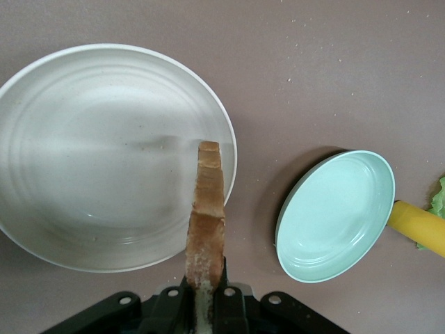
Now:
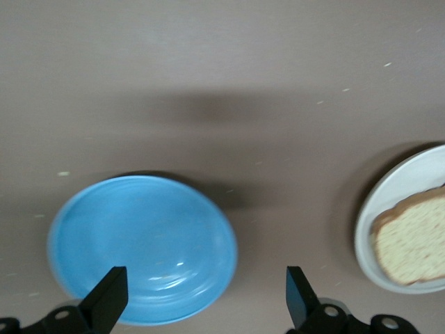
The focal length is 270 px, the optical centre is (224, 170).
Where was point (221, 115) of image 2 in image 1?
out of view
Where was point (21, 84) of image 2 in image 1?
out of view
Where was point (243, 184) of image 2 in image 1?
out of view
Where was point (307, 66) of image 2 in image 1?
out of view
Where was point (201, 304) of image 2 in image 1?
out of view
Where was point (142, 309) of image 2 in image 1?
out of view
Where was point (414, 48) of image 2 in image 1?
out of view
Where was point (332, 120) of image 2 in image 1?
out of view
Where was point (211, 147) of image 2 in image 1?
out of view
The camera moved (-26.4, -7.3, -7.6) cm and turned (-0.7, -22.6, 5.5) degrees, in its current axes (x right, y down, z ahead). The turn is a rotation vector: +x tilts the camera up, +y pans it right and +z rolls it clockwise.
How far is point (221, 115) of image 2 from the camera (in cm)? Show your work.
Match in image 1: out of view, so can't triangulate
Depth by eye ≈ 27.7 cm
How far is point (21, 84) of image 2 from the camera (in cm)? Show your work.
Match in image 1: out of view, so can't triangulate
Depth by eye ≈ 25.4 cm
